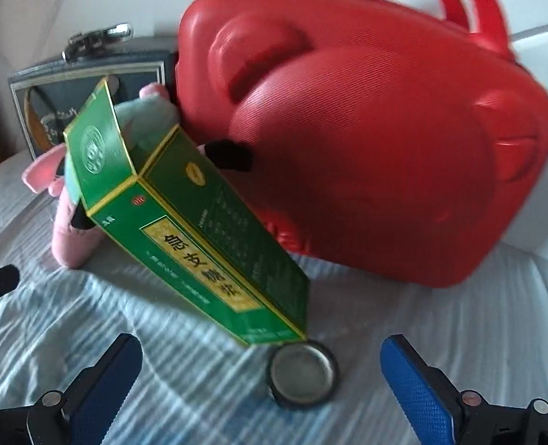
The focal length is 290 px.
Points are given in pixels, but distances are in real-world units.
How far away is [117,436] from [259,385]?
0.105m

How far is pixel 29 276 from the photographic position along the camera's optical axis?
0.200 metres

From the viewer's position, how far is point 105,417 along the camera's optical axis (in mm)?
64

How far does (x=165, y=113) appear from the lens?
201 mm

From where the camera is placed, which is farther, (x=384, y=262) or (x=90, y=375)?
(x=384, y=262)

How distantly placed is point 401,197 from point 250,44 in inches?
5.49

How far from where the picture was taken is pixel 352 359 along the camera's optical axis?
190 mm

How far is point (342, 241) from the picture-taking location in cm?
23.3

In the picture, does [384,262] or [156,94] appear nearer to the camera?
[156,94]

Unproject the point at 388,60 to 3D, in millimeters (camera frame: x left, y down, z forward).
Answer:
(-66, -94, 138)

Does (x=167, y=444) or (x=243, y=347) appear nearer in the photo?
(x=167, y=444)

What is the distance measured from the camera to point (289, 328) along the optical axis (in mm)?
166

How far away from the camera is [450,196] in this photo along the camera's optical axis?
0.182 metres

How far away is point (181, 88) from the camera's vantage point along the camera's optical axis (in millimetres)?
189

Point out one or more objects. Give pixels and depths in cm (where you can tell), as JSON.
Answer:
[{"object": "small round tin", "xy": [304, 375], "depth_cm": 17.3}, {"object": "green box", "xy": [192, 232]}]

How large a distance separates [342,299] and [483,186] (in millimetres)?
147

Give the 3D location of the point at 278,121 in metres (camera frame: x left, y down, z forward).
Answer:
(-0.003, -0.064, 0.175)

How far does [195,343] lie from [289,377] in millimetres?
71
